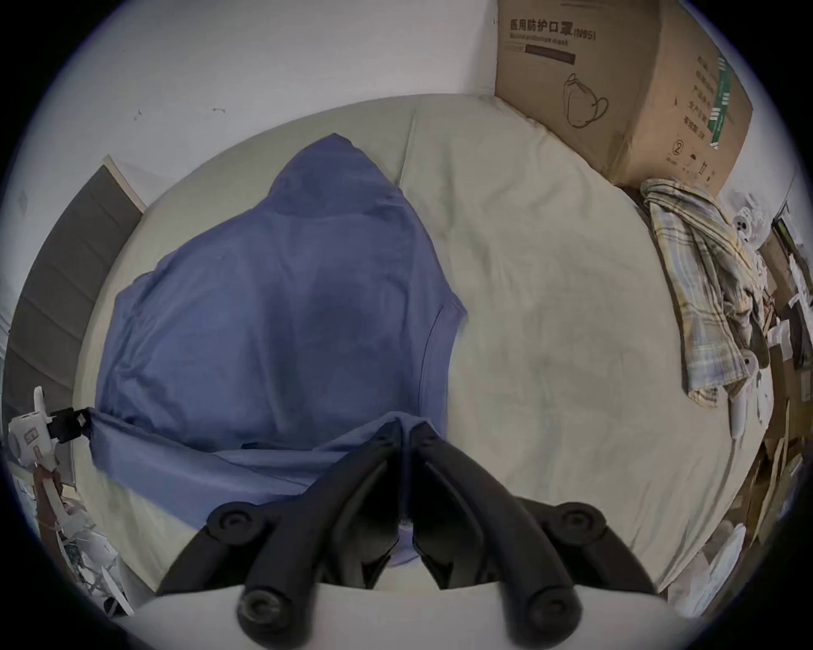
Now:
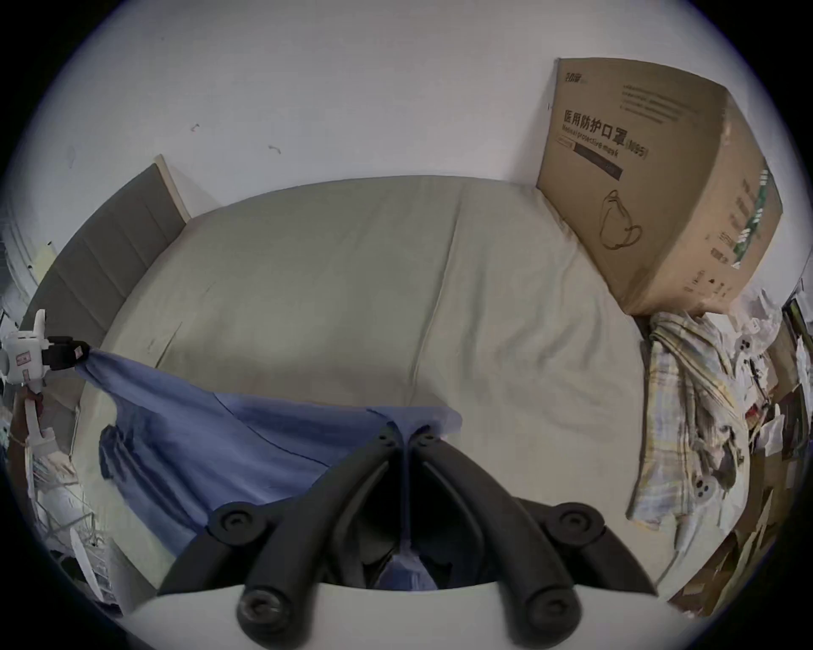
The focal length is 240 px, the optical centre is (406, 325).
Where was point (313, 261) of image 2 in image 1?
[265, 179]
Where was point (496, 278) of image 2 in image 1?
[464, 150]
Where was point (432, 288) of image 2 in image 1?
[395, 164]
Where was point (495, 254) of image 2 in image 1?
[459, 135]
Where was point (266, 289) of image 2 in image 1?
[220, 216]
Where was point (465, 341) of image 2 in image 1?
[442, 196]
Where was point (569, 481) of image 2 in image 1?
[613, 333]
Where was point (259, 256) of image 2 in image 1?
[212, 197]
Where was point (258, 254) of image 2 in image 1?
[211, 196]
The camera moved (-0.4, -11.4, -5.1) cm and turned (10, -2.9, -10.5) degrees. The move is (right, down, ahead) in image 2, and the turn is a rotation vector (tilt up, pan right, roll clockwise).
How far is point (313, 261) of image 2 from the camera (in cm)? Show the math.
In image 1: (265, 179)
Lens distortion: too large to triangulate
Depth by eye ≈ 43.7 cm
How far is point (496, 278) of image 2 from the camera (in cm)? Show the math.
In image 1: (464, 150)
Lens distortion: too large to triangulate
Depth by eye ≈ 38.9 cm
